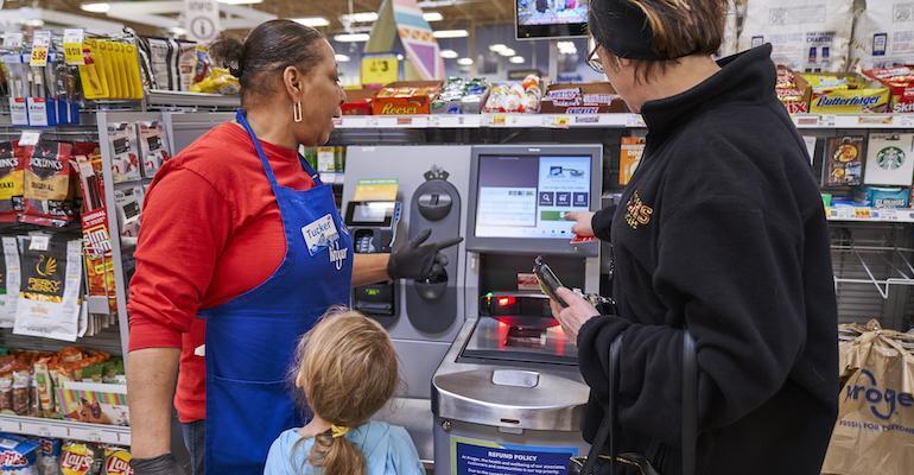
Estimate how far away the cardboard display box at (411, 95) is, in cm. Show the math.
Endpoints: (372, 97), (437, 95)
Actual size: about 25.2 cm
Size in the image = sqrt((437 - 372)^2 + (97 - 95)^2) = 65 px
Focal length: about 620 px
Distance from the camera = focal length * actual size / size in the image = 620 * 25.2 / 65 = 240.4 cm
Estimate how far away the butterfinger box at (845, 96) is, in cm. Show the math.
Endpoints: (811, 93), (890, 93)
Actual size: about 26.5 cm
Size in the image = 890 - 811 = 79 px
Distance from the camera = focal length * actual size / size in the image = 620 * 26.5 / 79 = 208.0 cm
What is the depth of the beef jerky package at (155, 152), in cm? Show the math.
Endpoints: (146, 121), (151, 178)
Actual size: about 19.5 cm
Size in the image = sqrt((151 - 146)^2 + (178 - 121)^2) = 57 px
Distance from the camera = focal length * actual size / size in the image = 620 * 19.5 / 57 = 212.1 cm
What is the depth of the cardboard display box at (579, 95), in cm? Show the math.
Endpoints: (540, 101), (624, 102)
Actual size: about 30.2 cm
Size in the image = sqrt((624 - 540)^2 + (102 - 101)^2) = 84 px
Distance from the camera = focal length * actual size / size in the image = 620 * 30.2 / 84 = 222.9 cm
